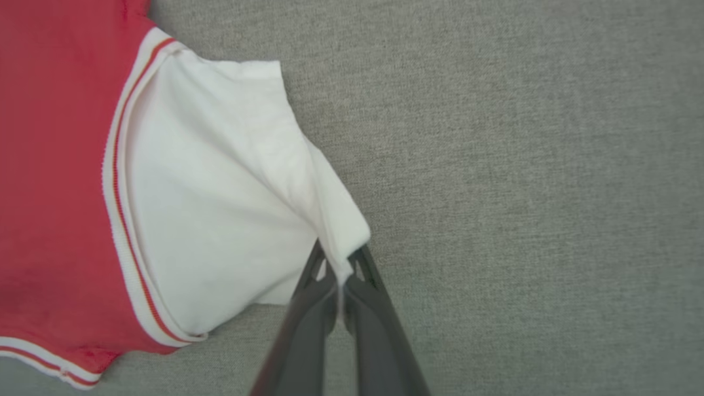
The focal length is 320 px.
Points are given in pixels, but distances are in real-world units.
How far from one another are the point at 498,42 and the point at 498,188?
0.067m

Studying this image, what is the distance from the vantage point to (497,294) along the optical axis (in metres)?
0.140

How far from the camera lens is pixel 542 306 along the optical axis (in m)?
0.138

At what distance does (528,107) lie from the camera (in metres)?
0.148

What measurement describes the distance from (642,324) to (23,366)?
1.032 ft

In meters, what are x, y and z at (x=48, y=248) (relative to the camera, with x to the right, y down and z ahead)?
(-0.152, 0.025, 0.145)

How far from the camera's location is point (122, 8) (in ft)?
0.503

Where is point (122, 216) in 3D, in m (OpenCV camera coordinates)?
(-0.105, 0.008, 0.137)

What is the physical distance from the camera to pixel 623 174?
0.141 m

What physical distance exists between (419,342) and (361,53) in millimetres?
135

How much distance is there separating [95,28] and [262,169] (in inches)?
5.01

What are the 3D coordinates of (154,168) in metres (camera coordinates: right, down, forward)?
(-0.086, -0.013, 0.134)

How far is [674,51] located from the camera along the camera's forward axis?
0.149 meters

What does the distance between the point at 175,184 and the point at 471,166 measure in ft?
0.426

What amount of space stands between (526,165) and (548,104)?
0.029 meters

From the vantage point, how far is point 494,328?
139 mm

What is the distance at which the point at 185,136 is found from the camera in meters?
0.132

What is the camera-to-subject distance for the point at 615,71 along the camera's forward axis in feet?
0.487
